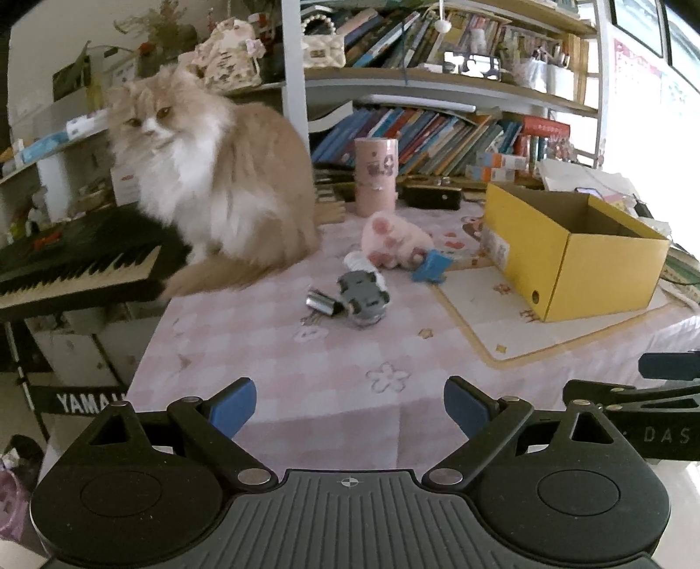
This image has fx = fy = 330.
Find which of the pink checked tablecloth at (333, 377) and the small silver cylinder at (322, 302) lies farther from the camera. It would be the small silver cylinder.
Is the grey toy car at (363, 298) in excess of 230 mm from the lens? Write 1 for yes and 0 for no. 1
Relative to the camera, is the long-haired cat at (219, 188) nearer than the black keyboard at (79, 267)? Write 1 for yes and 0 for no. 1
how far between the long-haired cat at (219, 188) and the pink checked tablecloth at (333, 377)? Around 293 mm, point to point.
